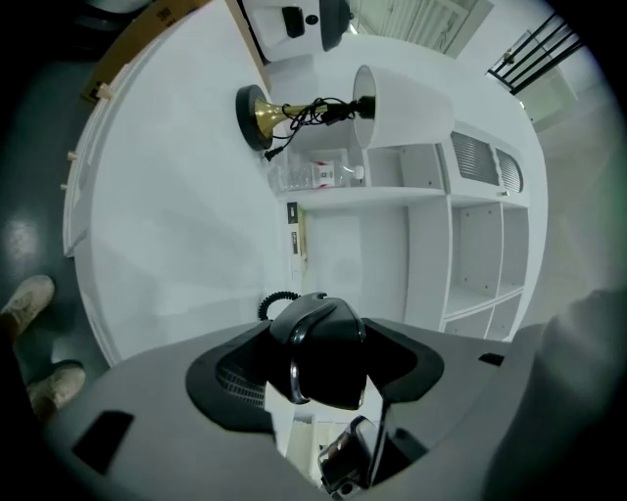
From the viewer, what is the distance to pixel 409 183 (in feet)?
1.555

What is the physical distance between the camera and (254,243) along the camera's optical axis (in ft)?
0.748

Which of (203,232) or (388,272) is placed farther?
(388,272)

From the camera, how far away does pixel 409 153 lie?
0.427 m

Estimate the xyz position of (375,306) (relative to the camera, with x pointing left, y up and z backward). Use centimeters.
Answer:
(-26.5, -24.9, -58.9)

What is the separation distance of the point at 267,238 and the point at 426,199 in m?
0.465

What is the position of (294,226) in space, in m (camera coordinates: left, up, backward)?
(0.056, 0.065, -0.410)

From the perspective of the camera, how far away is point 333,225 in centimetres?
56.9

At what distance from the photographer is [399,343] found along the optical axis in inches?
2.60

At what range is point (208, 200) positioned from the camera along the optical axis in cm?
12.6

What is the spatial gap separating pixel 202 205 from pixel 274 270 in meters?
0.215

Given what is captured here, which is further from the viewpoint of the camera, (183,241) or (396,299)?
(396,299)

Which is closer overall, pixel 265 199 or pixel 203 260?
pixel 203 260

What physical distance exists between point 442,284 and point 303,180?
48.4 centimetres

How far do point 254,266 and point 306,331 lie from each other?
6.51 inches

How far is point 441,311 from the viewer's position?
1.152ft

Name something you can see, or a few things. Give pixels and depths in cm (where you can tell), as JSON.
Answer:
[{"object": "handset", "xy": [327, 352], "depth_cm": 7.9}, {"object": "cord", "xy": [273, 302]}]

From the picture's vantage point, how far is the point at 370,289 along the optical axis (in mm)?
584
